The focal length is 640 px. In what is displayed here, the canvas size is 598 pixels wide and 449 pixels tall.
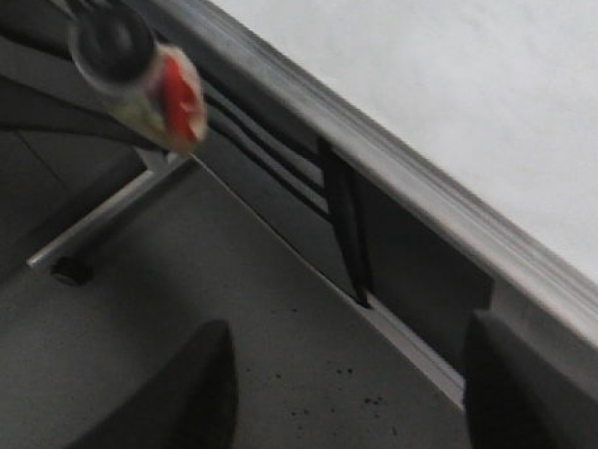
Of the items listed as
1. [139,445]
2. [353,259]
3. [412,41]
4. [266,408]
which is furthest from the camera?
[266,408]

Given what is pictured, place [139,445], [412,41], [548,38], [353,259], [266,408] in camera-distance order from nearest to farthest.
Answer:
[139,445]
[548,38]
[412,41]
[353,259]
[266,408]

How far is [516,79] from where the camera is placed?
0.225 metres

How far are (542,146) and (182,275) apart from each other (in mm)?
1106

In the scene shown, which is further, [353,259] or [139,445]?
[353,259]

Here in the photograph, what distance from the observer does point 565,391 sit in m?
0.084

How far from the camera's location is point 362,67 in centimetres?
26.9

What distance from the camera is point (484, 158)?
238mm

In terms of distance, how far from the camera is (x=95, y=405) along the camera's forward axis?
1.196 meters

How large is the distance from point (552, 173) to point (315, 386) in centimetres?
94.6

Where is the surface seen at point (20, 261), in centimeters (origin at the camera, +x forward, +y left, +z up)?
(129.4, 53.1, -6.9)

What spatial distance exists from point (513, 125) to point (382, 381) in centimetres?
92.0

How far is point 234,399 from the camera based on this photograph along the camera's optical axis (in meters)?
0.113

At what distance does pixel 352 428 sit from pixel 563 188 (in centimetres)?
91.9

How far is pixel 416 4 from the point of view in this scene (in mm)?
247

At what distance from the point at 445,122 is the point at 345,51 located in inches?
2.26

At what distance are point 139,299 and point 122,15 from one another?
1216 millimetres

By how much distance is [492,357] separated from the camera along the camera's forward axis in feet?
0.313

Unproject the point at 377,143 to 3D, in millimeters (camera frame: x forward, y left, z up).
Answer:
(267, -33, 34)

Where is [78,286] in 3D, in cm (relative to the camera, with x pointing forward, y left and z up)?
(130.8, 42.8, -12.0)

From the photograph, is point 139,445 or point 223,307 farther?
point 223,307

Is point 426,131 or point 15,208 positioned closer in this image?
point 426,131

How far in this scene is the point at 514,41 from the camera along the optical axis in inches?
8.78
